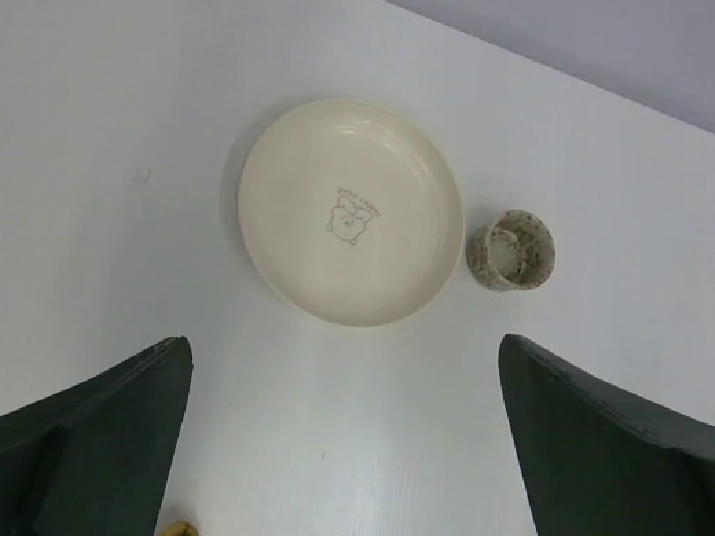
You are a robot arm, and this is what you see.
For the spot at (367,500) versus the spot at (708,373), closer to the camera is the spot at (367,500).
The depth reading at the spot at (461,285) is 49.7 cm.
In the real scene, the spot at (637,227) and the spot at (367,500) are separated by 40.1 cm, point to point.
